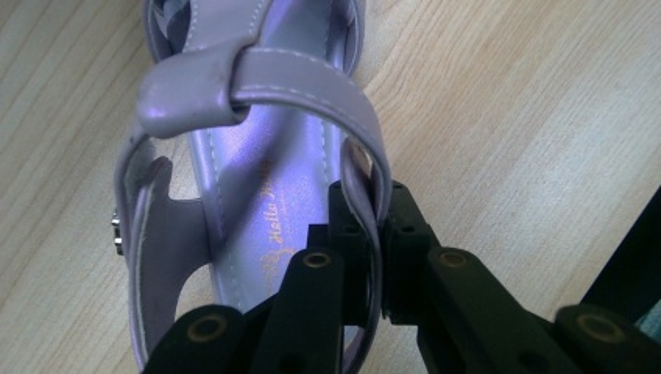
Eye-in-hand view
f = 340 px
**i need the depth for the point at 184,298**
Approximately 117 mm

**I want to know how far the point at 133,16 is from the camera.**
Approximately 125 mm

**How far away does the point at 494,127 sit from the point where this was shot?**
Approximately 135 mm

**How far away from the viewer does the point at 579,45 sit?**
Approximately 135 mm

